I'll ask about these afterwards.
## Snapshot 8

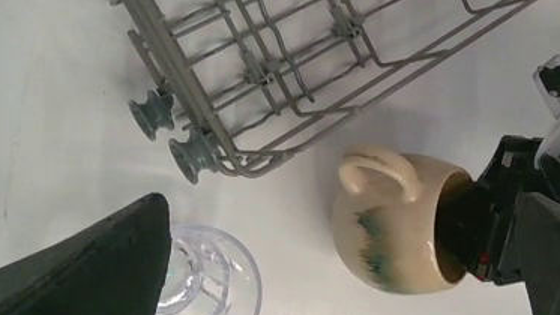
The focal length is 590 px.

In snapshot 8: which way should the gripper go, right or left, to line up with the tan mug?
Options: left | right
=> right
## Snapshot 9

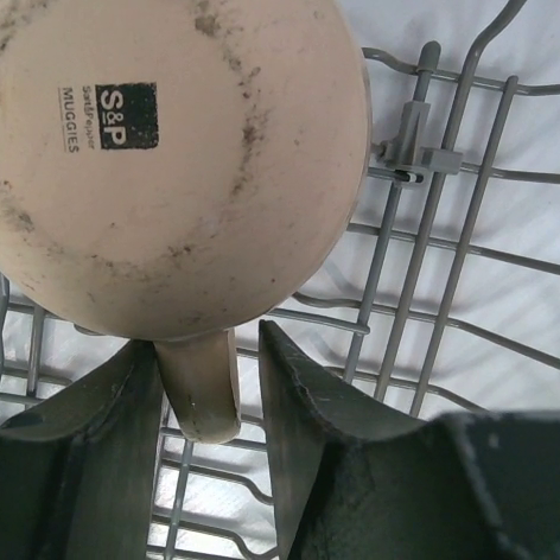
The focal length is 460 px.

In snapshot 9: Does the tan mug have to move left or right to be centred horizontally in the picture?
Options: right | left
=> right
